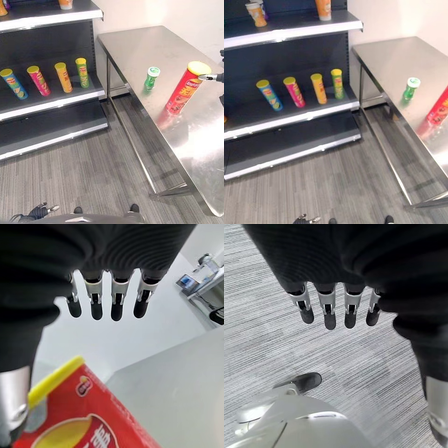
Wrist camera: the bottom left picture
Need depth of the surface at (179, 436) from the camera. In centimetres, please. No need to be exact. About 24 centimetres.
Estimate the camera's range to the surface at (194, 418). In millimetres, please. About 254 millimetres.
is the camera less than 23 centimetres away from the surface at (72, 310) Yes.
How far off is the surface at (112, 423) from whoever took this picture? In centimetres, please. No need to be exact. About 13 centimetres.
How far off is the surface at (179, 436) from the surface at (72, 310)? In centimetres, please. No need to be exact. About 26 centimetres.
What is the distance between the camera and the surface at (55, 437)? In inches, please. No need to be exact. About 5 inches.
